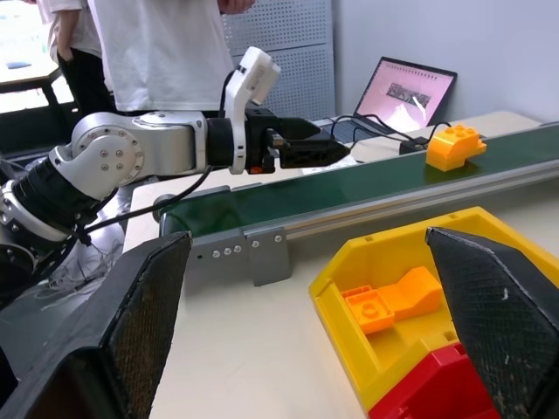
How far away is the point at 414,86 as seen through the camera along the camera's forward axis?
40.61 inches

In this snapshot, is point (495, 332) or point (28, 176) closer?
point (495, 332)

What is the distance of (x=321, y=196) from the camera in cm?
36.7

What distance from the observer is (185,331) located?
32.3 centimetres

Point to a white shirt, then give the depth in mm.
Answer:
[167, 52], 924 mm

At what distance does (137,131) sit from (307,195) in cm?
17.9

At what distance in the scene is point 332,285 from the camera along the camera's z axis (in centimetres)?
29.0

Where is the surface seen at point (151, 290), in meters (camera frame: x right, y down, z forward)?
(-0.026, 0.017, 0.072)

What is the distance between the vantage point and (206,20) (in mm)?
918

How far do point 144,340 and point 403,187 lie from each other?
0.343 meters

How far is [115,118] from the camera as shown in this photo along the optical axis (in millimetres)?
299

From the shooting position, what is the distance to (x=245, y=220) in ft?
1.126

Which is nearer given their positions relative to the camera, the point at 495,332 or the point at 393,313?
the point at 495,332

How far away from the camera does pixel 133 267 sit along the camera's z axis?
7.3 cm

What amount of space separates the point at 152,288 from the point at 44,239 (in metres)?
0.300

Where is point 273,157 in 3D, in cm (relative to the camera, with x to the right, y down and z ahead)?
(-0.1, -4.9, 32.8)

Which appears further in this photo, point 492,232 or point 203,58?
point 203,58
